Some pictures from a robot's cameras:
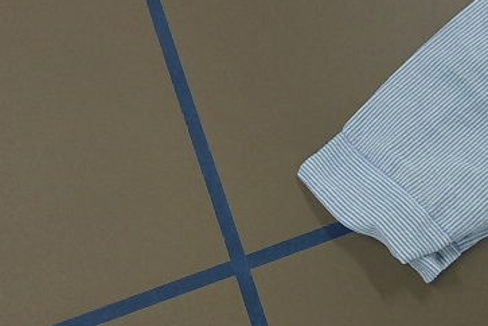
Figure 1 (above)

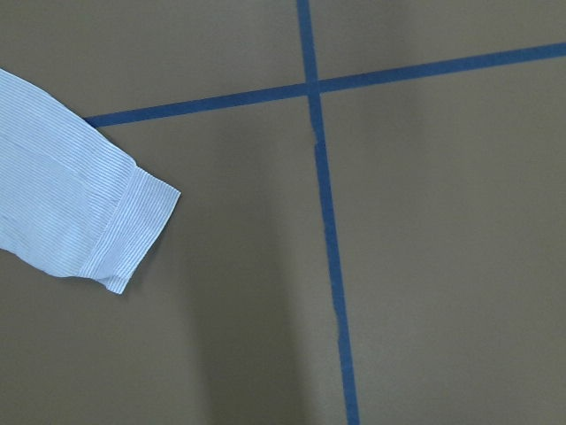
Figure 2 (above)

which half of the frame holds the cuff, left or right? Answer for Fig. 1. Right
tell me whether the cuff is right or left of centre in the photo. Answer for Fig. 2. Left
